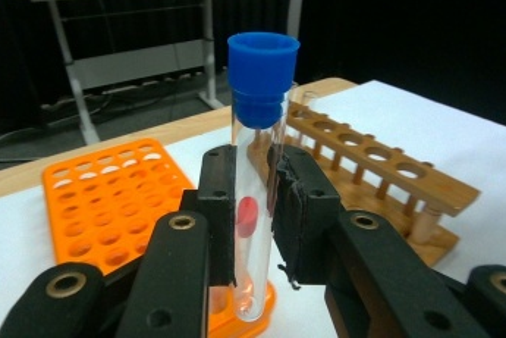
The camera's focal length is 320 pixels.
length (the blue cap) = 20 mm.
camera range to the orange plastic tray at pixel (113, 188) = 299 mm.
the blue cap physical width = 13 mm.
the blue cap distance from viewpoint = 58 mm.
